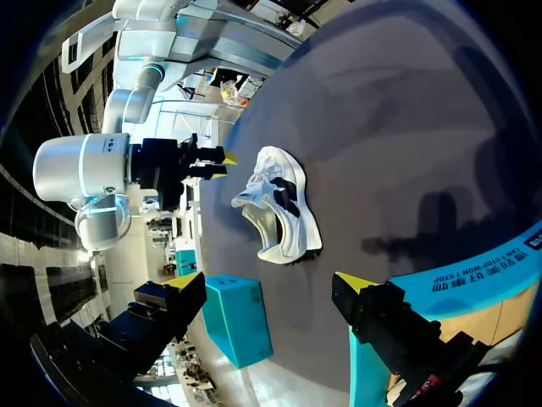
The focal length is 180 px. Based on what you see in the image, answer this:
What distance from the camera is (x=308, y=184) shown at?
1.260 ft

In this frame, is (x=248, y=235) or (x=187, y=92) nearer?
(x=248, y=235)

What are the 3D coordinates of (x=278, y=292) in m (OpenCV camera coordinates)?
(0.024, 0.236, 0.463)

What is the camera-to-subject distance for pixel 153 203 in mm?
3554

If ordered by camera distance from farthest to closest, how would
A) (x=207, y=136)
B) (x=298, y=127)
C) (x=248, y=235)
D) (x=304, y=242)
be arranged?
(x=207, y=136), (x=248, y=235), (x=298, y=127), (x=304, y=242)

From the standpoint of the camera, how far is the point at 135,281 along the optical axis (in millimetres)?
4958

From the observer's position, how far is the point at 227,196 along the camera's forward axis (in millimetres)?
759

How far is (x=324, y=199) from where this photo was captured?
1.144 feet

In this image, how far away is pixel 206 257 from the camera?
106.5cm

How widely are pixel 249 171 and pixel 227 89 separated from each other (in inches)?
88.36

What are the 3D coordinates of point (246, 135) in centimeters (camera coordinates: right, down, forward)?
(-8.8, -27.0, 62.7)

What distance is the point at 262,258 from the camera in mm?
320

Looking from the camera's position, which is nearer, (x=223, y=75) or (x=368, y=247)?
(x=368, y=247)

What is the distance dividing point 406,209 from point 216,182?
0.841 metres

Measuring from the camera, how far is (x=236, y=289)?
0.493 meters

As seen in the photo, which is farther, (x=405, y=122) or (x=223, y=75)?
(x=223, y=75)

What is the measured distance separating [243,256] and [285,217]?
1.196 feet

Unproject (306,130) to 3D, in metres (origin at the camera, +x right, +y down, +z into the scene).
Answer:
(0.087, -0.180, 0.384)

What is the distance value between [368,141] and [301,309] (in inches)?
15.72

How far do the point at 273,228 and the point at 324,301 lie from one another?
19.5cm

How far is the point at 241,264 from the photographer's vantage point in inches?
25.26

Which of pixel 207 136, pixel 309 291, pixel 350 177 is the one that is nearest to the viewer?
pixel 350 177

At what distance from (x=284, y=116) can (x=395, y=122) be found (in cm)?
30.3
